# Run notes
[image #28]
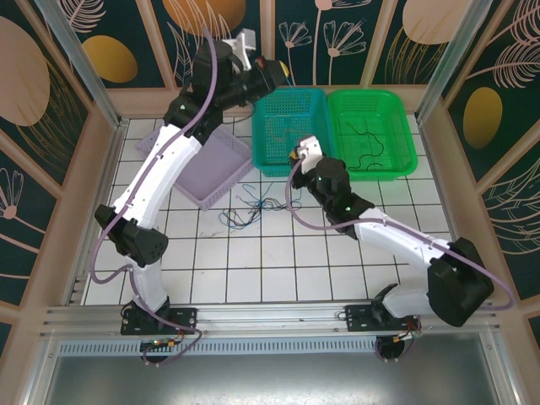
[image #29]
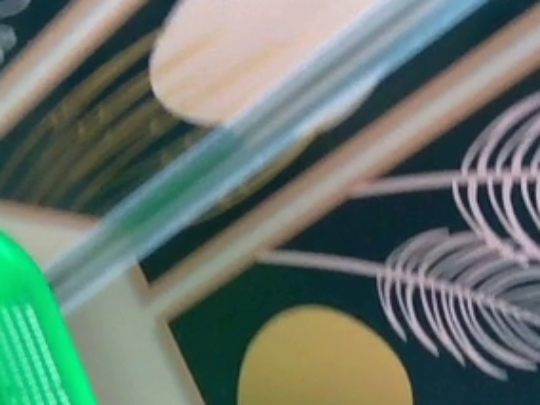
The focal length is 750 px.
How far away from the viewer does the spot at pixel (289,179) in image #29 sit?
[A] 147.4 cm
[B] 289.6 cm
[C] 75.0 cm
C
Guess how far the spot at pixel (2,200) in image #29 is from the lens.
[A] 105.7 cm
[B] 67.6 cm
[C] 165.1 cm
B
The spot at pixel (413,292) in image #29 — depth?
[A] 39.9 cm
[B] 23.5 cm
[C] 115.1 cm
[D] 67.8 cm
D
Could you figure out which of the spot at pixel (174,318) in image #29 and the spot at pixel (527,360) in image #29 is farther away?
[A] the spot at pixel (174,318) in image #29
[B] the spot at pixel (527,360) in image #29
A
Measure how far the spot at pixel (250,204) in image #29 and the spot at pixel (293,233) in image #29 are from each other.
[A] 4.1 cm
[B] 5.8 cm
B
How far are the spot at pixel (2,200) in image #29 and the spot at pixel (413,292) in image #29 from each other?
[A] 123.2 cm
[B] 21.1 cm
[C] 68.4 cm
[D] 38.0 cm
D
